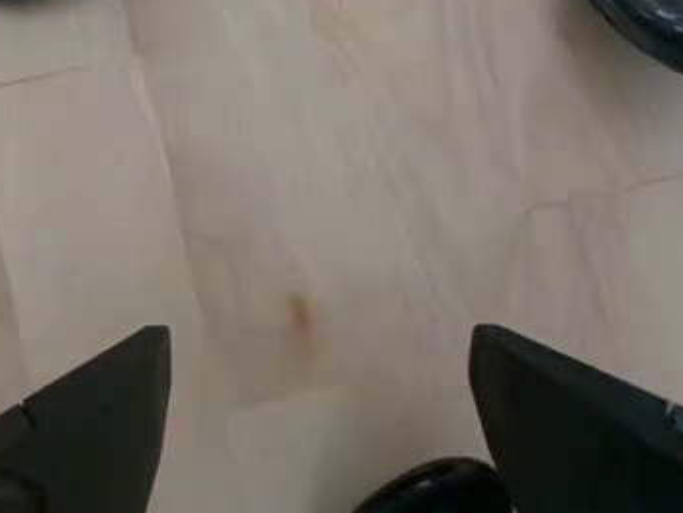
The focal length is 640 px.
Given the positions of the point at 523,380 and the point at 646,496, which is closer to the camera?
the point at 646,496

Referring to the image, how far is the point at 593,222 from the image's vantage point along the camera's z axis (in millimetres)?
182

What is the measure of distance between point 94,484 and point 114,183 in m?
0.10

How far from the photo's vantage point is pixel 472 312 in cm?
17.5

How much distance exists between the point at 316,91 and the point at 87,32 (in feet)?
0.20

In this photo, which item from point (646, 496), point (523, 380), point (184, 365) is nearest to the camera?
point (646, 496)

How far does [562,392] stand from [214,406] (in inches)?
3.97

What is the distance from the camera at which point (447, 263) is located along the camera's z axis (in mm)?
174

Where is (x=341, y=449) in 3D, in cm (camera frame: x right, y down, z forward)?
(-0.1, 5.0, 16.7)

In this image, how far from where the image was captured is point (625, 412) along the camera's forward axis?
0.08 metres

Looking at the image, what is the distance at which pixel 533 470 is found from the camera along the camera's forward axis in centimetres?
9.1

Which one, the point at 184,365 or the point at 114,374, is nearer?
the point at 114,374

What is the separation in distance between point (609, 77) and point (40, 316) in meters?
0.17

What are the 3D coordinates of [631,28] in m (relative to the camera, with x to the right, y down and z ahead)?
(0.071, -0.057, 0.166)

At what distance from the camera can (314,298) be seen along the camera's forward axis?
0.17 metres

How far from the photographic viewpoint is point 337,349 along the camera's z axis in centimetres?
16.8

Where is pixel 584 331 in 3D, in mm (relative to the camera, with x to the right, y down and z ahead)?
(64, 20, 180)

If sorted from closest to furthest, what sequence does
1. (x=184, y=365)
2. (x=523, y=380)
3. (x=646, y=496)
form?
(x=646, y=496) < (x=523, y=380) < (x=184, y=365)

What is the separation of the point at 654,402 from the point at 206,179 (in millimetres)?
115

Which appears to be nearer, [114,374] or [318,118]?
[114,374]

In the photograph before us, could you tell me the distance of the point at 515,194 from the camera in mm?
178

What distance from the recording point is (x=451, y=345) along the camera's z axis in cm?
17.3

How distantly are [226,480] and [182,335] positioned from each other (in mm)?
39
